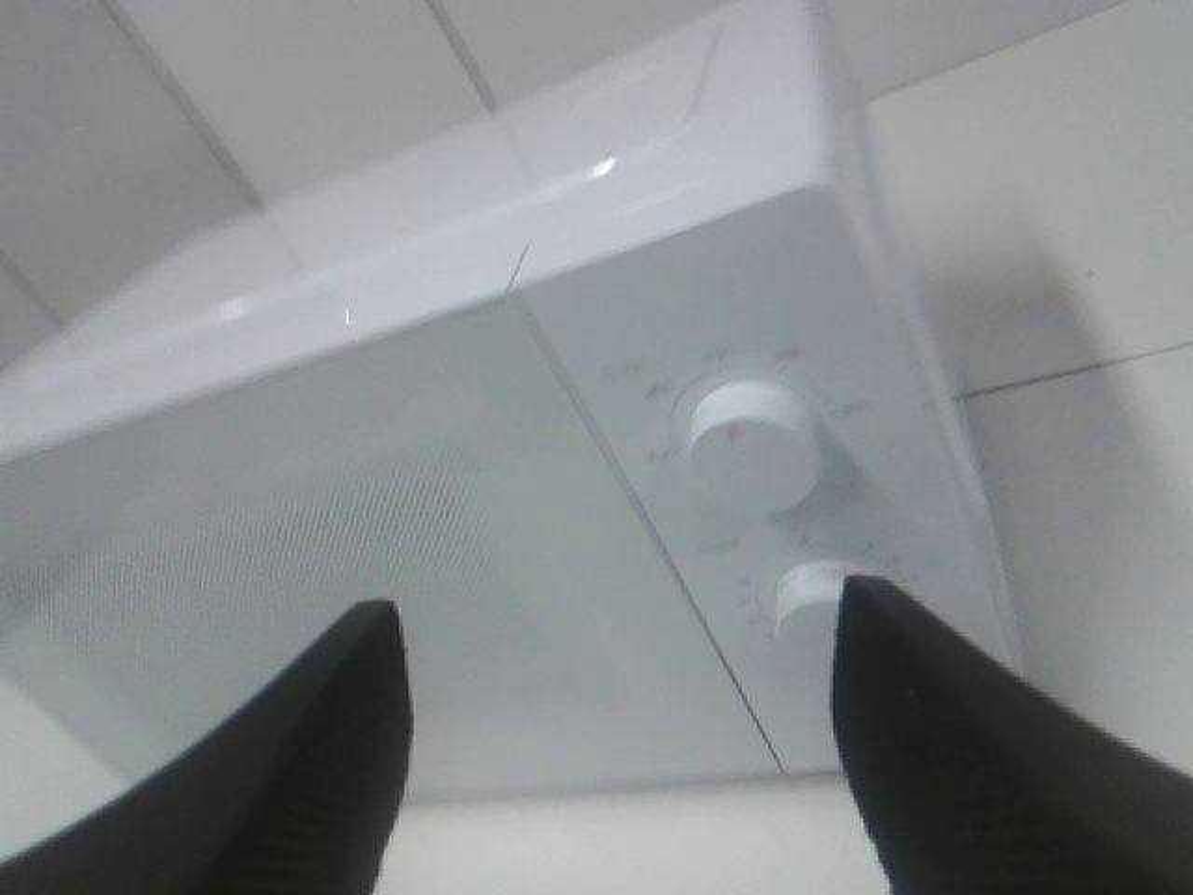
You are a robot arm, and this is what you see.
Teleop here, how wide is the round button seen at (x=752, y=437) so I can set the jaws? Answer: 35 mm.
